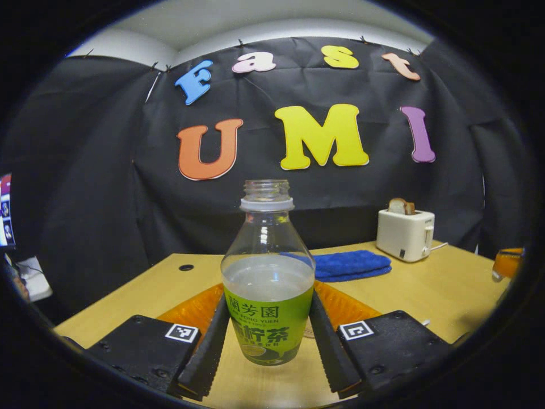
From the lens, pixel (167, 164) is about 66.3 centimeters away.
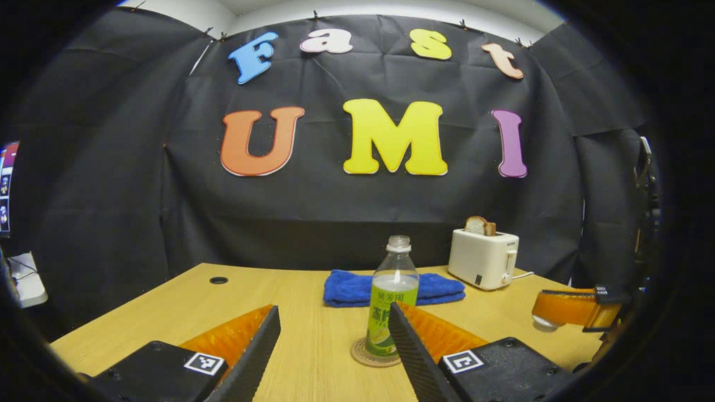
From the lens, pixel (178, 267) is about 57.1 centimeters away.
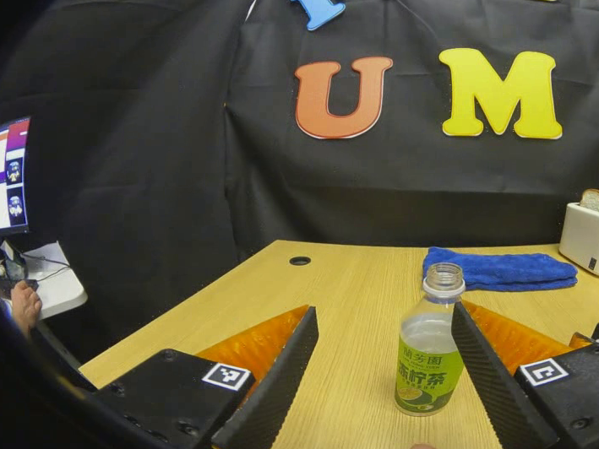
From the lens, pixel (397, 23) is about 53.3 centimeters away.
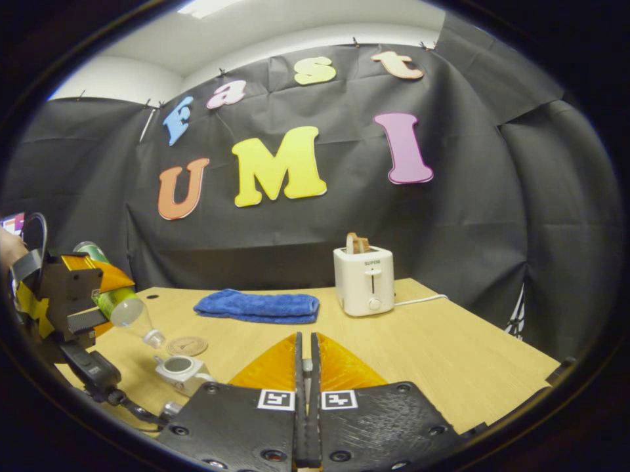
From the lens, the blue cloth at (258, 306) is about 49.5 centimeters away.
